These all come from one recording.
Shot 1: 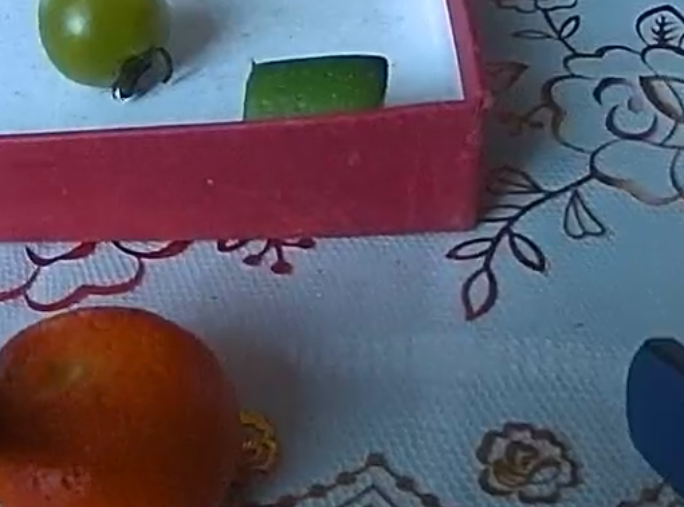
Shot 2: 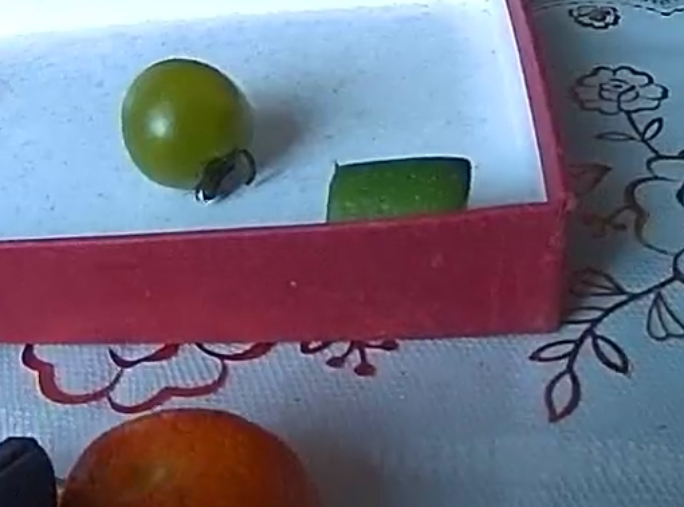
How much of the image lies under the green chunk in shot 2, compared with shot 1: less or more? less
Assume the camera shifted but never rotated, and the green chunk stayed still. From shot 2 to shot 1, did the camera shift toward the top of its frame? no
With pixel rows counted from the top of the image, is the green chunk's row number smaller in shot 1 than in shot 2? yes
